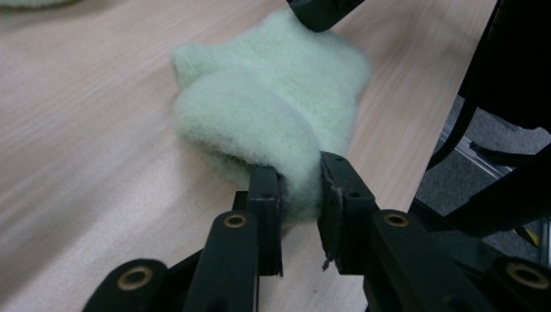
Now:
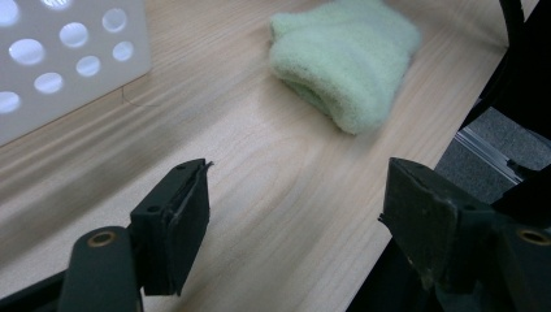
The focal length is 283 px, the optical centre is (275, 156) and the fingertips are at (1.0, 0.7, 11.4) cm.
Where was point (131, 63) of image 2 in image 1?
out of view
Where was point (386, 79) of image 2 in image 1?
[330, 150]
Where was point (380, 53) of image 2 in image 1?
[321, 109]
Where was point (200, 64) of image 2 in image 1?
[66, 139]
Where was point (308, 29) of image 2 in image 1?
[228, 72]
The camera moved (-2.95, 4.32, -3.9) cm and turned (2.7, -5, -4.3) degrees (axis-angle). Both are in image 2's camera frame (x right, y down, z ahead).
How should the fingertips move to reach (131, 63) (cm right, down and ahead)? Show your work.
Match in image 1: out of view, so can't triangulate
Depth ~ 12.8 cm
Right of the camera = (x - centre x) * depth / focal length = (131 - 275) * 12.8 / 283 = -6.5 cm
Down from the camera = (y - centre y) * depth / focal length = (63 - 156) * 12.8 / 283 = -4.2 cm
From the fingertips = (right, down, depth) - fingertips = (-6.5, -4.2, 12.8) - (1.0, 0.7, 11.4) = (-7.5, -4.9, 1.4) cm
Between the fingers? no
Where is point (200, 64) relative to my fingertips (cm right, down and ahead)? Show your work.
Match in image 1: (66, 139)
Lens distortion: small
Without the rotation = (66, 139) rotated by (-2.7, 5, 4.3) degrees = (104, 139)
Parallax in x = 104 - 200 = -96 px
Pixels from centre = 104 - 275 = -171 px
Depth = (focal length * move right - pixels from centre * move ahead) / parallax = (283 * (-2.95) - (-171) * (-3.9)) / (-96) = (-834.85 - 666.9) / (-96) = -1501.75 / (-96) = 15.6 cm
Right of the camera = (x - centre x) * depth / focal length = (200 - 275) * 15.6 / 283 = -4.1 cm
Down from the camera = (y - centre y) * depth / focal length = (64 - 156) * 15.6 / 283 = -5.1 cm
From the fingertips = (right, down, depth) - fingertips = (-4.1, -5.1, 15.6) - (1.0, 0.7, 11.4) = (-5.1, -5.8, 4.2) cm
Between the fingers? no
